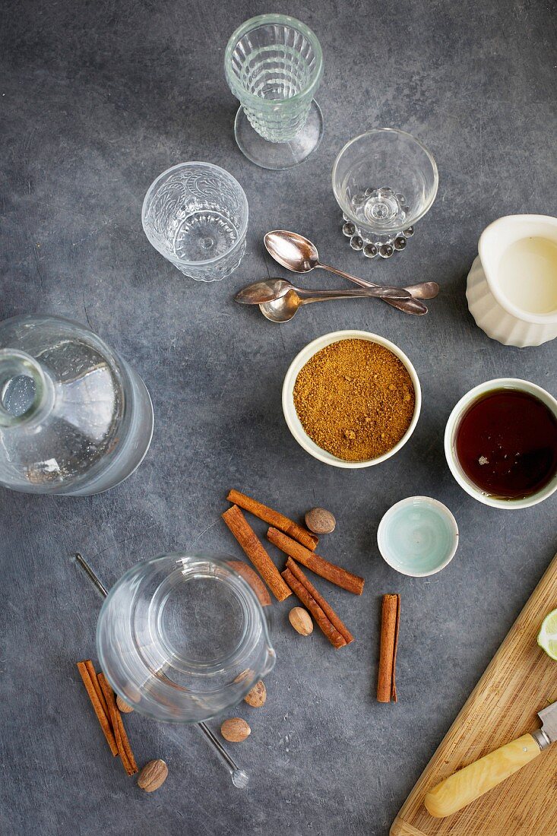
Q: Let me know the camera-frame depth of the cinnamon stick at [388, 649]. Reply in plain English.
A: I'd say 69.7 cm.
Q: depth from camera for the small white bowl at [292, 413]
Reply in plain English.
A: It's roughly 68.2 cm from the lens.
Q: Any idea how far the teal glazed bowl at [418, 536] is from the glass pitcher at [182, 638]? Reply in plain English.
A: Looks like 19.1 cm.
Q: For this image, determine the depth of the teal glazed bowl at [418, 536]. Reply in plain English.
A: Somewhere near 70.4 cm.
